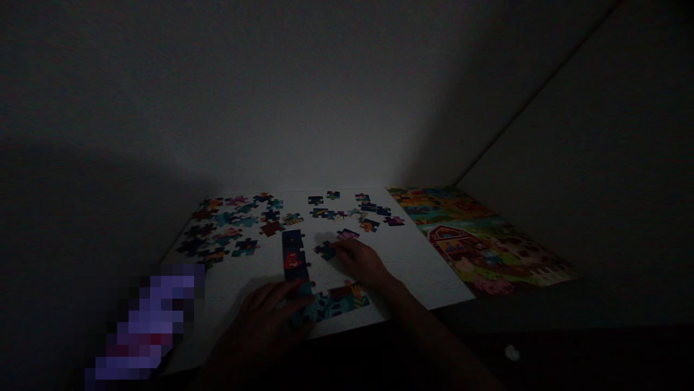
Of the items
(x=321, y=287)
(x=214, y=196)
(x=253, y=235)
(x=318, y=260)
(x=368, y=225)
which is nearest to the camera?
(x=321, y=287)

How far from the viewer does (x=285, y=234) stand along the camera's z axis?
414mm

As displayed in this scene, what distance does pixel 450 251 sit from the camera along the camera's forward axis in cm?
41.7

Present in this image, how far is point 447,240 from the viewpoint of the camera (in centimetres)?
44.8

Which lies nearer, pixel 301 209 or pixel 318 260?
pixel 318 260

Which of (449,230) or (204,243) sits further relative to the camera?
(449,230)

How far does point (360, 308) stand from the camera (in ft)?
0.952

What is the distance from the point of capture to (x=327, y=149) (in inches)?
22.93

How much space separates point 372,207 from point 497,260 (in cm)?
35.0

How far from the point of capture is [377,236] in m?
0.433

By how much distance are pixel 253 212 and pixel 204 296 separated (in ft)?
0.801

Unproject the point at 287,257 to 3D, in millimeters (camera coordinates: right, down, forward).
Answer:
(-122, 174, 360)

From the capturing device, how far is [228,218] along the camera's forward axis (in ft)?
1.458

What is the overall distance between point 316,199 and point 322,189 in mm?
72

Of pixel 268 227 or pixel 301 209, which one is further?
pixel 301 209

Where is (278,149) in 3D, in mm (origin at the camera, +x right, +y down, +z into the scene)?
(-215, -205, 556)

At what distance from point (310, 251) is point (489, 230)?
52.9 cm

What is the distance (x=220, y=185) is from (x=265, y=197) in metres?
0.142

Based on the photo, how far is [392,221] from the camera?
49.1 cm

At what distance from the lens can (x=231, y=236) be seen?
1.304 ft

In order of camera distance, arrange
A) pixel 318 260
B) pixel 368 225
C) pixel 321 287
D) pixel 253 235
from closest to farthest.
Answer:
pixel 321 287
pixel 318 260
pixel 253 235
pixel 368 225

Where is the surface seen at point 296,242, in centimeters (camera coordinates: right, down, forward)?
(-11.1, 14.5, 39.6)

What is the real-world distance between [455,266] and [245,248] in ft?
1.557
